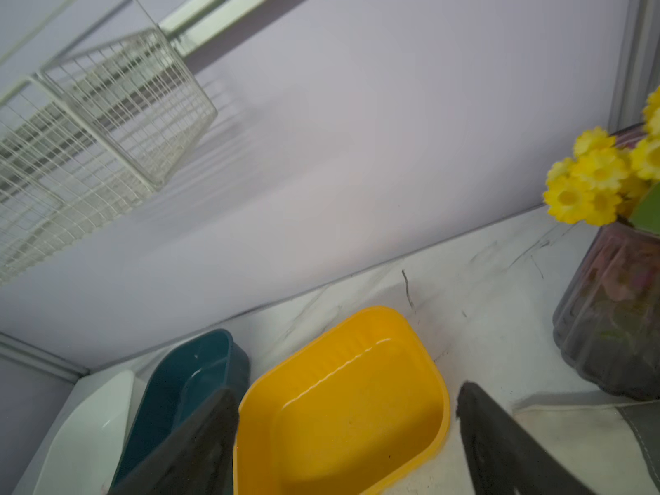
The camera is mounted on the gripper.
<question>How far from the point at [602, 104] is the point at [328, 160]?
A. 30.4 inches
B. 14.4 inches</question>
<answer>B</answer>
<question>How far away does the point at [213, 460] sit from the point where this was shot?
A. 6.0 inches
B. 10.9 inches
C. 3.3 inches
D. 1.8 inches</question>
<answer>C</answer>
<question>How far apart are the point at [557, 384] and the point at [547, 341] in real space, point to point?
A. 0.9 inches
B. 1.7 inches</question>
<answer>B</answer>
